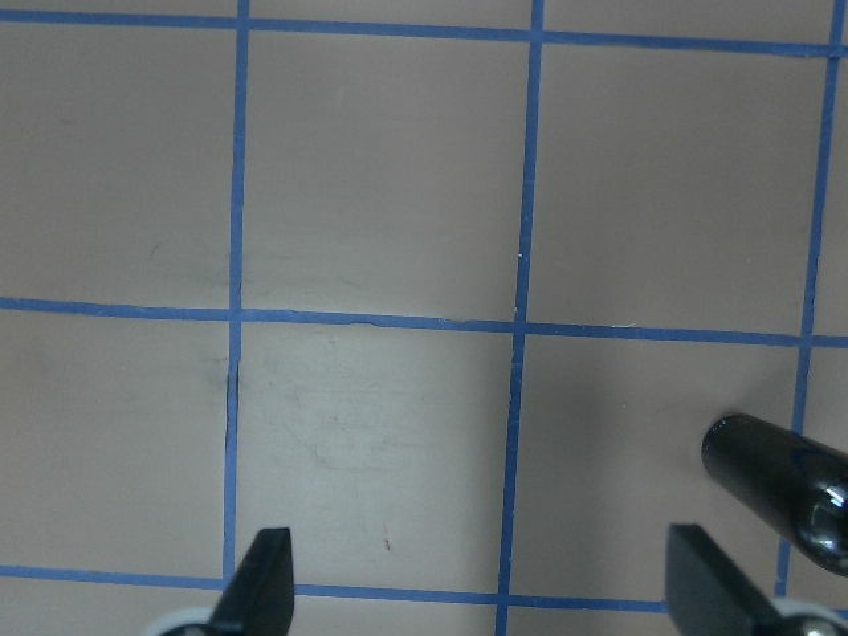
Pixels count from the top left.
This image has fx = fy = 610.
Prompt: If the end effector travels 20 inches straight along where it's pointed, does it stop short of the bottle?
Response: No.

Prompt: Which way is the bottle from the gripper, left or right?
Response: Right!

